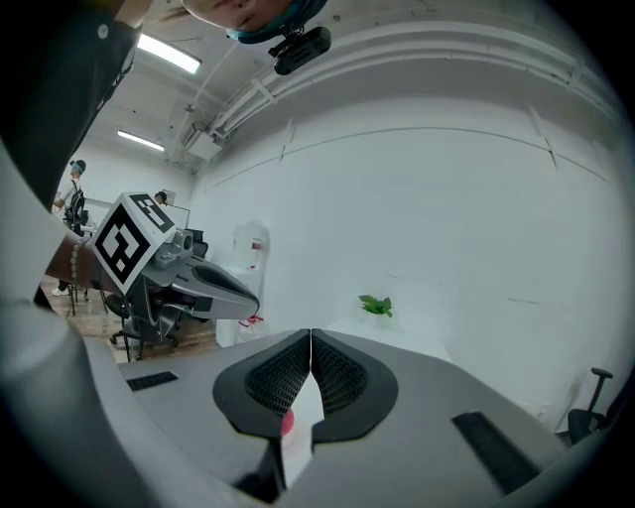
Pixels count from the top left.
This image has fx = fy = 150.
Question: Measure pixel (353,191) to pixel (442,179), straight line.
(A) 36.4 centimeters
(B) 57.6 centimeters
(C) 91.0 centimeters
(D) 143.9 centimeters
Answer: B

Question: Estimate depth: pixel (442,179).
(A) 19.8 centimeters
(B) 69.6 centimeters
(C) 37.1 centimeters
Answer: B

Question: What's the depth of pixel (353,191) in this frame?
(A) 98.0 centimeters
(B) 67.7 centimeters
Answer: A

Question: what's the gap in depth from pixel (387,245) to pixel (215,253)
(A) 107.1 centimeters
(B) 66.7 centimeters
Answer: A

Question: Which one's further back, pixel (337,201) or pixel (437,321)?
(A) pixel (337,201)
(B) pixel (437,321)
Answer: A

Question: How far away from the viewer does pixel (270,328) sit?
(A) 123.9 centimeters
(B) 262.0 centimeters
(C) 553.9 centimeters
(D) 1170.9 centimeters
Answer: A

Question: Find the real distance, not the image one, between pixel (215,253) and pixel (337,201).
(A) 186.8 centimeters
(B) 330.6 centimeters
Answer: A

